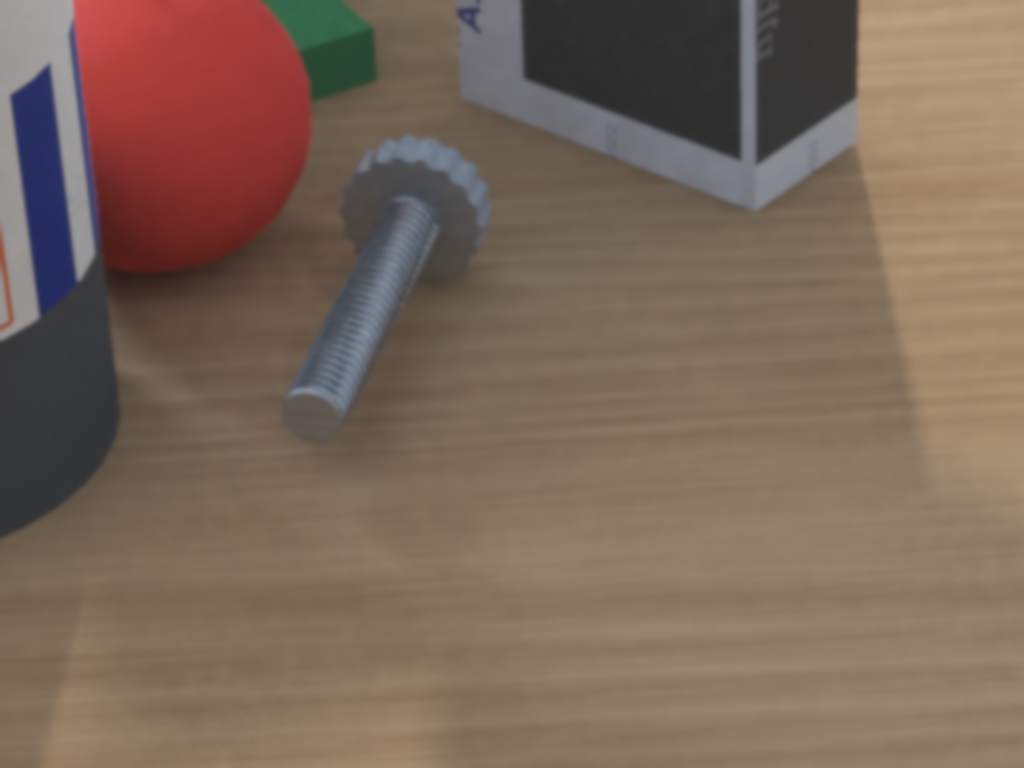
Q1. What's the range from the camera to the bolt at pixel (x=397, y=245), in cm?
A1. approximately 67.4 cm

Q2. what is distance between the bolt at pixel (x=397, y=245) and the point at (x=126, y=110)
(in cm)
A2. approximately 5.7 cm

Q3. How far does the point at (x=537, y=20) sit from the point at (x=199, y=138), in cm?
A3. approximately 9.3 cm

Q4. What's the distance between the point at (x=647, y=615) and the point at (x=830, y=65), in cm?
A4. approximately 15.7 cm

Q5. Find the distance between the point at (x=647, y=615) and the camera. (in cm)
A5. approximately 60.7 cm

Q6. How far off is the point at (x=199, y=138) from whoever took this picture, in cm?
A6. approximately 67.1 cm

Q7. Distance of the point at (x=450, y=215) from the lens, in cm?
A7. approximately 68.7 cm

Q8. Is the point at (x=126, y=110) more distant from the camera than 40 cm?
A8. yes

